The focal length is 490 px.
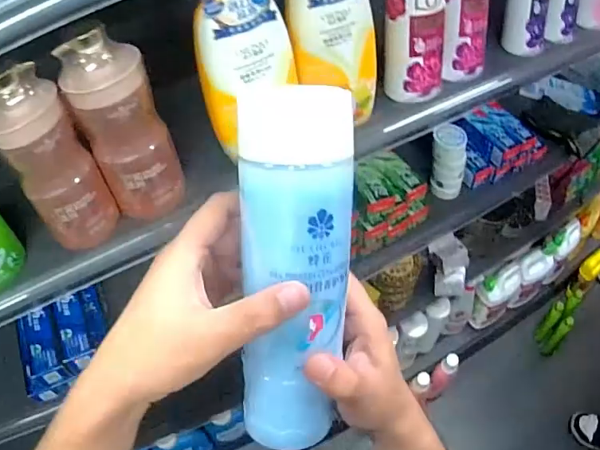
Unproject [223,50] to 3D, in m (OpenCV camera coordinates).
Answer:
(-0.067, -0.168, 0.445)

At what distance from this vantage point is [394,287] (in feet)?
3.338

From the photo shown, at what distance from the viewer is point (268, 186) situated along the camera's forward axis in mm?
237

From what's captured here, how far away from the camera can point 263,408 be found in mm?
278

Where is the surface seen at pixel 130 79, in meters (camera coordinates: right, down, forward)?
(-0.152, -0.138, 0.423)

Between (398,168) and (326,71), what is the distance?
1.171 feet

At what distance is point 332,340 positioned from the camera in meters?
0.266

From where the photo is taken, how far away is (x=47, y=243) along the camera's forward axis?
1.858 feet

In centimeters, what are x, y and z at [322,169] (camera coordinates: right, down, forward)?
(1.1, -2.7, 23.8)

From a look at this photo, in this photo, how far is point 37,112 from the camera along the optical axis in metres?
0.380

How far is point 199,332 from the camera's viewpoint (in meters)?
0.232

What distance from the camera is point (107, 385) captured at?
0.238 m

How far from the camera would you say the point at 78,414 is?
0.240m
